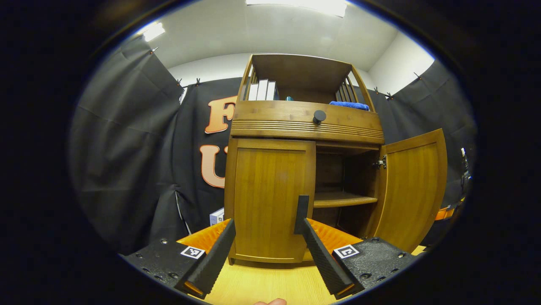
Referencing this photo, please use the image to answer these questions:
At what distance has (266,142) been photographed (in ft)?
1.329

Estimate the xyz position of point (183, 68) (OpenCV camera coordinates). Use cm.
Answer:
(-118.5, -135.0, 122.6)

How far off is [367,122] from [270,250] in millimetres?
612

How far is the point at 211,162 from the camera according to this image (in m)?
0.840

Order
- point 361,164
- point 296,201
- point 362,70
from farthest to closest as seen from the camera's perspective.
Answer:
point 362,70 > point 361,164 > point 296,201

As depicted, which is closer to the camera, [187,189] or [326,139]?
[326,139]

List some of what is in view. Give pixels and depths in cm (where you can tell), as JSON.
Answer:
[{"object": "inner shelf", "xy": [344, 198]}, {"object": "shoe cabinet", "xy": [304, 161], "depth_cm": 38.9}, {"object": "bench", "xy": [270, 284]}]

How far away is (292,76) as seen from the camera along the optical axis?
0.723 meters

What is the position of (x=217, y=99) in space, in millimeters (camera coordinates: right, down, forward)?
(-398, -483, 910)

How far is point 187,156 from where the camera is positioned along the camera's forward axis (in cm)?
86.1

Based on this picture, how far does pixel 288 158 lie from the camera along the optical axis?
0.394 meters

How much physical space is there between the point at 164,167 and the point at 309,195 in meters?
0.922

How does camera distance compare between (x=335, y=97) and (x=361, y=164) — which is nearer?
(x=361, y=164)

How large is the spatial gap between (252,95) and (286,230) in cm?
60.9

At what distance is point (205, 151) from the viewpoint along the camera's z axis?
854 millimetres

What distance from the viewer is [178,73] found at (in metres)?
1.213

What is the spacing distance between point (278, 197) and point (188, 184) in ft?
2.541

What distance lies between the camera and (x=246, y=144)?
407 mm
